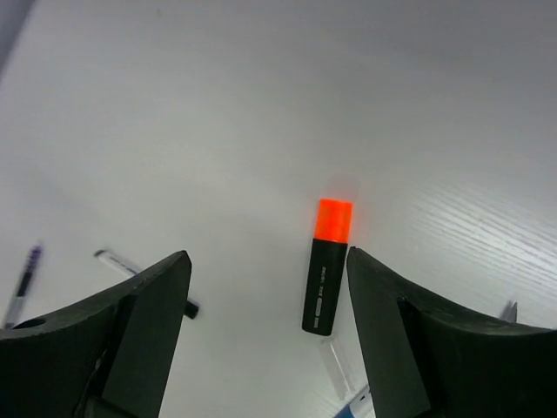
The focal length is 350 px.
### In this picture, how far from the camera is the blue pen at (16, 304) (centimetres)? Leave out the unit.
37.2

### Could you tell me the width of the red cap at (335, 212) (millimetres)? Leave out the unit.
26

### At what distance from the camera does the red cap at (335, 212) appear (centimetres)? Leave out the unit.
26.8

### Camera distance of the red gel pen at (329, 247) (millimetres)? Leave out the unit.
264

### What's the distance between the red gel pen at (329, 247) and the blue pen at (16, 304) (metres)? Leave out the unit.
0.352

